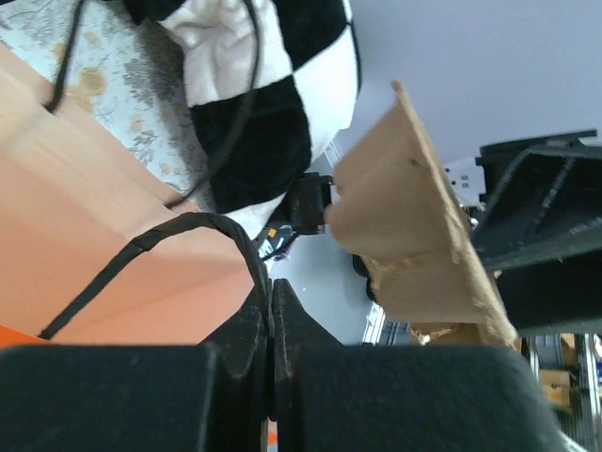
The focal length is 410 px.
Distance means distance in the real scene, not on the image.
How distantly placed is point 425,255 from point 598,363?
3.896m

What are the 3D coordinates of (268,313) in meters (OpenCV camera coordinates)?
(-0.009, 0.023, 0.105)

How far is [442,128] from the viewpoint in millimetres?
804

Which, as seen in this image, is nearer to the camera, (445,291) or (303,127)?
(445,291)

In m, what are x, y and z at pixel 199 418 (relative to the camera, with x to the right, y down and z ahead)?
(-0.008, 0.016, 0.032)

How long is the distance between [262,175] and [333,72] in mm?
172

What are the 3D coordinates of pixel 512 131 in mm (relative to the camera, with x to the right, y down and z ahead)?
(388, -174, 761)

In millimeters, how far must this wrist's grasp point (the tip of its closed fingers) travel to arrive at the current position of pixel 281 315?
47

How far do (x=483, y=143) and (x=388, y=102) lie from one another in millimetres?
199

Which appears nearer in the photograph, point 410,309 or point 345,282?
point 410,309

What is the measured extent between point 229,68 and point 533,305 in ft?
1.315

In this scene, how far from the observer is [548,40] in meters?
0.635

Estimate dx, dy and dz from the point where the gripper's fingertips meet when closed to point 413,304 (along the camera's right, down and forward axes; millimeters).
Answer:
(54, 11, 13)

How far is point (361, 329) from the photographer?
0.958 meters

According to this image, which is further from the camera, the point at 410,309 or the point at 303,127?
the point at 303,127

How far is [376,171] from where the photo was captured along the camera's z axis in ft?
0.459

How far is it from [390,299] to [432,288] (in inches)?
0.87

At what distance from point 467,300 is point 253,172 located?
1.382 feet

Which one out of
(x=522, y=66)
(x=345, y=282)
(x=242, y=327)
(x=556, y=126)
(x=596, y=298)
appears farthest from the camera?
(x=345, y=282)

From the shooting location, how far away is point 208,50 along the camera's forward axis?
1.552 feet

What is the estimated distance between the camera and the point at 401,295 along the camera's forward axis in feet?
0.536

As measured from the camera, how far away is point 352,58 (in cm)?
59.9

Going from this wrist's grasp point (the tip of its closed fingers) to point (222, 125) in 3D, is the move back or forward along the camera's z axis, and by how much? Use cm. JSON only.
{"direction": "forward", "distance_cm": 35.7}

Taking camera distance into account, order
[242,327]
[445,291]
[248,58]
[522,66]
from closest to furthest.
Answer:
[242,327]
[445,291]
[248,58]
[522,66]

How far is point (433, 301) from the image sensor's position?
155 millimetres

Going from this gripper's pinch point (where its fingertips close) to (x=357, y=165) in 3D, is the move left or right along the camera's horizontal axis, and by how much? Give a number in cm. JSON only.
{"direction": "right", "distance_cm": 3.1}

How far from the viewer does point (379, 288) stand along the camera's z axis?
0.558 feet
